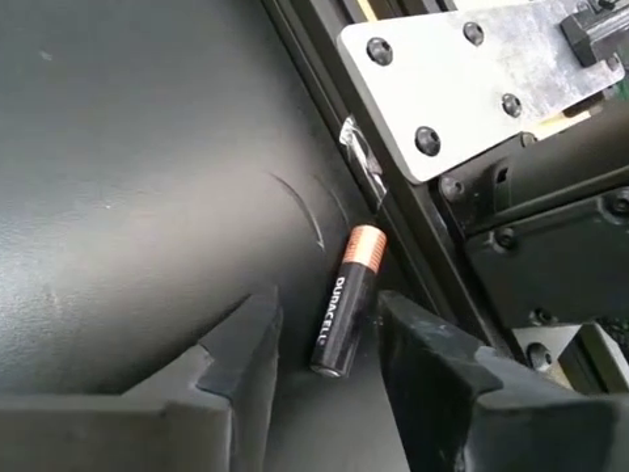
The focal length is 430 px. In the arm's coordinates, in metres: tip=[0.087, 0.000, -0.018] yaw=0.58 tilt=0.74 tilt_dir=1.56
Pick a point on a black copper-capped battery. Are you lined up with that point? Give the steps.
Black copper-capped battery: pixel (342, 300)
Where the gripper would land, going straight down: (319, 310)
Error right in the picture ≈ 0.004 m
Error up in the picture ≈ 0.002 m
Picture right, in the arm's axes = (cos(yaw), sin(yaw)) = (cos(0.58), sin(0.58)) = (0.836, 0.548)
Picture up, in the arm's axes = (-sin(yaw), cos(yaw)) = (-0.548, 0.836)
Move = error right * picture right + error up * picture up = 0.004 * (0.836, 0.548) + 0.002 * (-0.548, 0.836) = (0.002, 0.004) m
New position = tip + move = (0.087, 0.000) + (0.002, 0.004) = (0.089, 0.004) m
Distance to move = sqrt(0.002^2 + 0.004^2) = 0.004 m
Lined up (within 0.02 m)? 0.004 < 0.02, so yes
